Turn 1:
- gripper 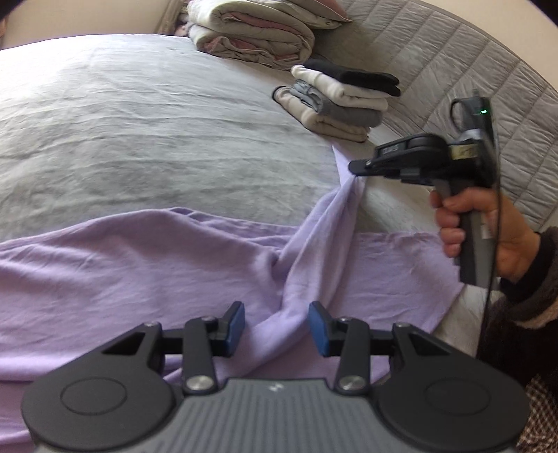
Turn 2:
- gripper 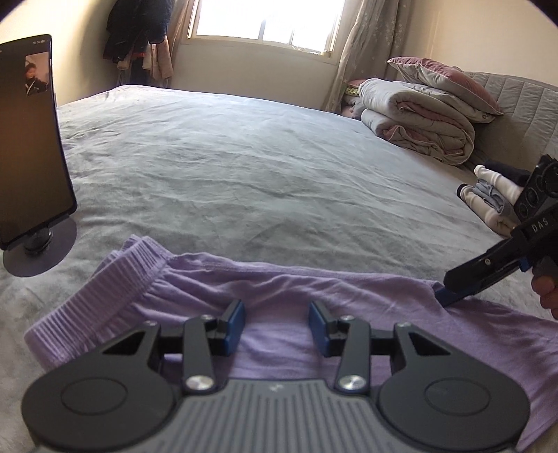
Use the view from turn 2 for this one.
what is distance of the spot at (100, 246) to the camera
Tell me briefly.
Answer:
I'd say 17.7 centimetres.
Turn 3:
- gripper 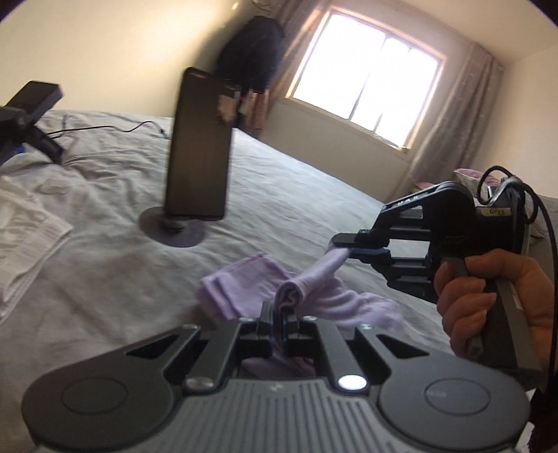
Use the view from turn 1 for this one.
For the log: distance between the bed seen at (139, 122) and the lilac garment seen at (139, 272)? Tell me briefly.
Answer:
approx 24.0 centimetres
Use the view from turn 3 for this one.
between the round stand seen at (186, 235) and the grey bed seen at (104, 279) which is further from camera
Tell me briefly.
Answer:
The round stand, it's more distant.
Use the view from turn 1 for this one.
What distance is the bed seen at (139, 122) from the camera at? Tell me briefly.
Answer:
Depth: 28.4 centimetres.
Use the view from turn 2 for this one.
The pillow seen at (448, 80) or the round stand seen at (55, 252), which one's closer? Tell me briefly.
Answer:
The round stand, it seems.
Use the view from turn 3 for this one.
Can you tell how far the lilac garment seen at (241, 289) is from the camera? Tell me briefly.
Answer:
Approximately 20.4 centimetres.
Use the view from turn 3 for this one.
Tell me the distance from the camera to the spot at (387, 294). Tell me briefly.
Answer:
It's roughly 37.4 centimetres from the lens.
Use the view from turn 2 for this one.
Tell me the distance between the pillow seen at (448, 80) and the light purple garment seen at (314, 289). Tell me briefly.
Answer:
roughly 118.7 centimetres
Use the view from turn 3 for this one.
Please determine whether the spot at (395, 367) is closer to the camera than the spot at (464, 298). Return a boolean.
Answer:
true
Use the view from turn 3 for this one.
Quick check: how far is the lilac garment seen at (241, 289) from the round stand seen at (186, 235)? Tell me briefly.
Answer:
About 12.9 centimetres.
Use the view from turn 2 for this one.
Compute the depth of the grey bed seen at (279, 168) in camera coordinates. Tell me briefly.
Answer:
38.9 centimetres from the camera.
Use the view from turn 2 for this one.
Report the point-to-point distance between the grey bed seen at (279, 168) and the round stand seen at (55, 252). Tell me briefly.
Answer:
Looks like 32.2 centimetres.
